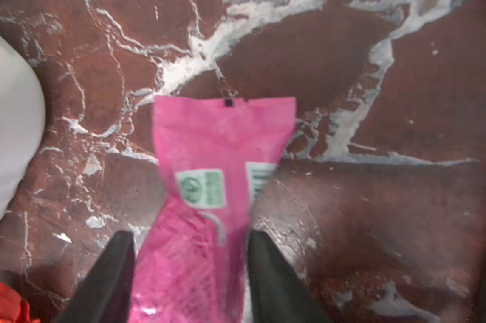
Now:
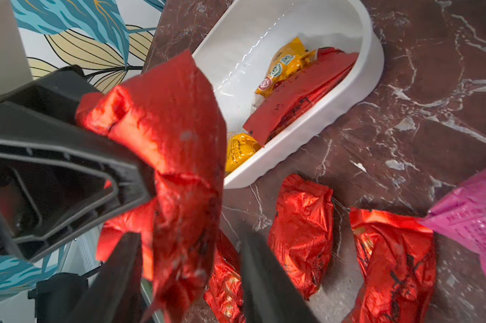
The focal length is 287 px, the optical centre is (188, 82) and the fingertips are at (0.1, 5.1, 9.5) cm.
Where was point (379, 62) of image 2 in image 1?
[37, 95]
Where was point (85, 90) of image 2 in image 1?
out of view
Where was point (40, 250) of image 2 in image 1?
out of view
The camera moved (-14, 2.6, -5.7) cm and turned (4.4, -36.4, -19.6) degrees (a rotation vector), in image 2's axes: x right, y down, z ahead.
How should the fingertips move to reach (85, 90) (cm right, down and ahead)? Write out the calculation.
Same point in image 1: out of view, so can't triangulate
Estimated depth ≈ 13.6 cm
Right of the camera = (x - centre x) · depth / focal length = (85 - 188) · 13.6 / 287 = -4.9 cm
Down from the camera = (y - centre y) · depth / focal length = (90 - 82) · 13.6 / 287 = 0.4 cm
Offset = (right, down, depth) - fingertips = (-4.9, 0.4, 13.6) - (0.1, 5.1, 9.5) = (-5.0, -4.7, 4.1) cm
If I closed now, would that point be between the fingertips? no
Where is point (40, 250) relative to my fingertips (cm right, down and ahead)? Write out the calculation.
Same point in image 1: out of view, so can't triangulate
Estimated depth ≈ 12.3 cm
Right of the camera ≈ -6.4 cm
Down from the camera ≈ 6.8 cm
Offset = (right, down, depth) - fingertips = (-6.4, 6.8, 12.3) - (0.1, 5.1, 9.5) = (-6.5, 1.7, 2.8) cm
If I closed now, would that point be between the fingertips? no
